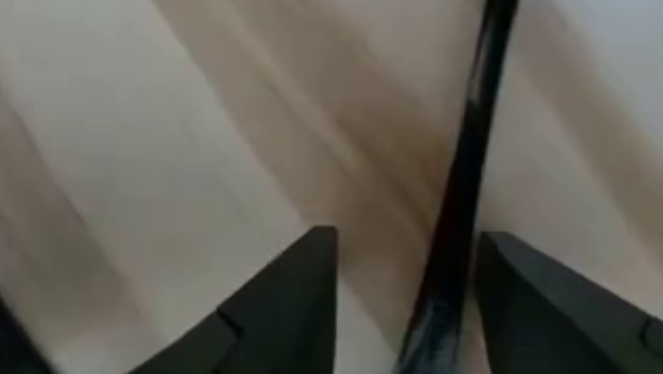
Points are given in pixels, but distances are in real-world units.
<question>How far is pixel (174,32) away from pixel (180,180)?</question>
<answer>around 2cm</answer>
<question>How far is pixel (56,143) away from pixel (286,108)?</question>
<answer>around 4cm</answer>
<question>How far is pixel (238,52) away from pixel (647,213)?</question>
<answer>around 7cm</answer>
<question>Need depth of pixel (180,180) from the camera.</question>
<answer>around 11cm</answer>
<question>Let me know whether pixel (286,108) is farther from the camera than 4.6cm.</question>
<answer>yes</answer>
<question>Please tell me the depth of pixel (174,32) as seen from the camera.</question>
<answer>around 10cm</answer>
